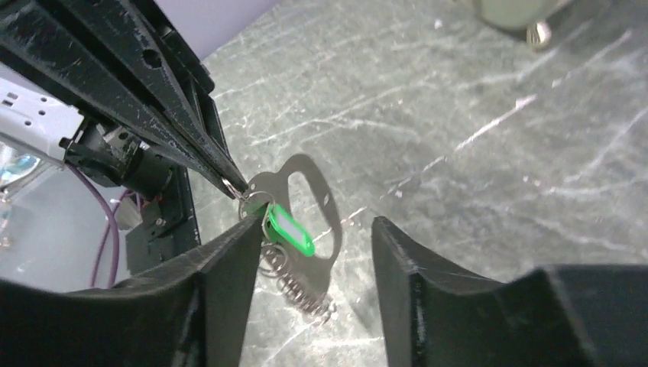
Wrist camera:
Camera-to-spot at (487,246) range? Give it in millimeters. Use a full sentence. The image puts the spot at (487,246) at a depth of 299 millimetres.
Camera-to-spot at (33,147) range? Give it in millimeters. Use a full sentence. The image puts the spot at (33,147) at a depth of 388 millimetres.
Camera-to-spot at (87,66) range? Give it in millimeters. Use a full sentence. The image puts the spot at (87,66) at a depth of 151 millimetres.
Camera-to-spot at (393,209) range? Give it in millimeters. Use a full sentence. The image puts the spot at (393,209) at a depth of 355 millimetres.
Camera-to-spot at (302,316) range? Give it in millimeters. Use a full sentence. The image puts the spot at (302,316) at a depth of 342 millimetres.
